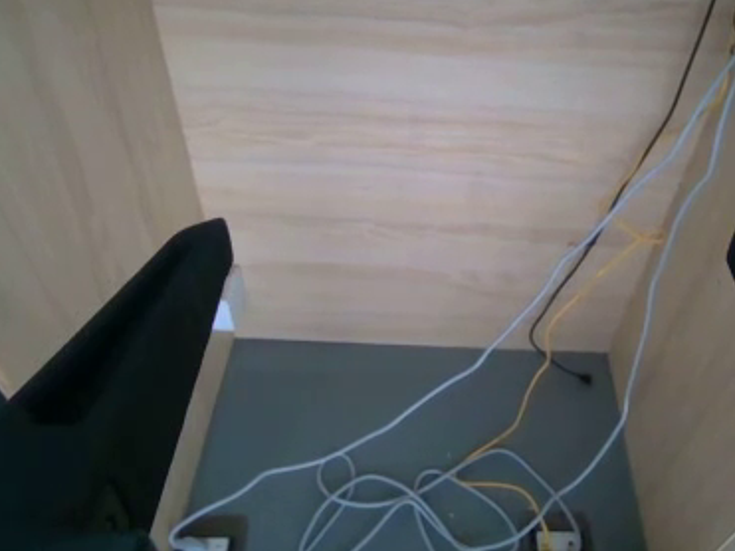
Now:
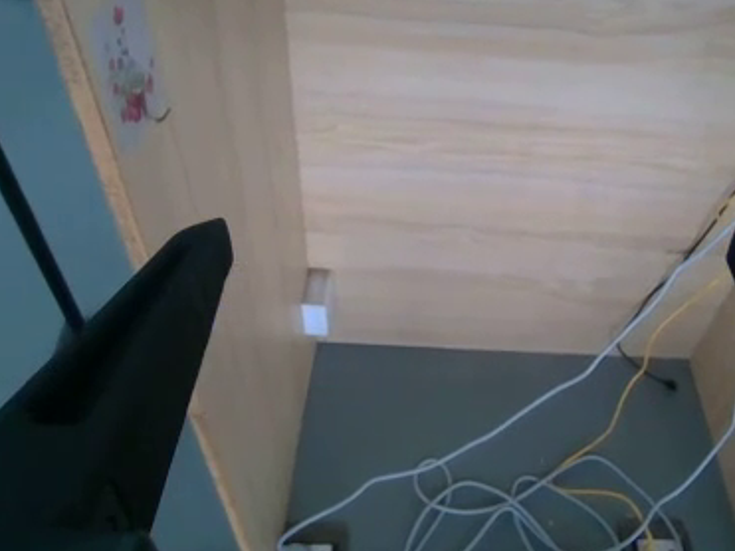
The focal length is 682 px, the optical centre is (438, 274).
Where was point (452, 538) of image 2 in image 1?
[349, 531]
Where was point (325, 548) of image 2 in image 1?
[222, 541]
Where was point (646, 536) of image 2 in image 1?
[542, 527]
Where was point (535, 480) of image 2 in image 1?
[439, 474]
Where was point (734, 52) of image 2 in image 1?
[601, 43]
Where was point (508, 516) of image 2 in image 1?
[408, 509]
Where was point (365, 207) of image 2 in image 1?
[260, 200]
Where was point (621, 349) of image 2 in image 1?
[533, 343]
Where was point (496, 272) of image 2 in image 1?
[400, 266]
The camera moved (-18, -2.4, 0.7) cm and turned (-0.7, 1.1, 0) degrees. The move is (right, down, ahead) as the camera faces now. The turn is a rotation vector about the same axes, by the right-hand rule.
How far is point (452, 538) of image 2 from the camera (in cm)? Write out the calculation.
Match in image 1: (349, 531)
Lens distortion: small
Corrected for the turn = (349, 531) rotated by (0.7, -1.1, 0) degrees = (336, 522)
Disparity in x = 336 - 452 = -116 px
Pixels from centre = 336 - 438 = -102 px
Depth = (focal length · move right - pixels from centre · move ahead) / disparity = (682 · (-18) - (-102) · 0.7) / (-116) = (-12276 - (-71.4)) / (-116) = -12204.6 / (-116) = 105.2 cm
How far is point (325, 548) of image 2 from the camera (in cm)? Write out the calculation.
Match in image 1: (222, 541)
Lens distortion: small
Corrected for the turn = (222, 541) rotated by (0.7, -1.1, 0) degrees = (209, 533)
Disparity in x = 209 - 325 = -116 px
Pixels from centre = 209 - 438 = -229 px
Depth = (focal length · move right - pixels from centre · move ahead) / disparity = (682 · (-18) - (-229) · 0.7) / (-116) = (-12276 - (-160.3)) / (-116) = -12115.7 / (-116) = 104.4 cm
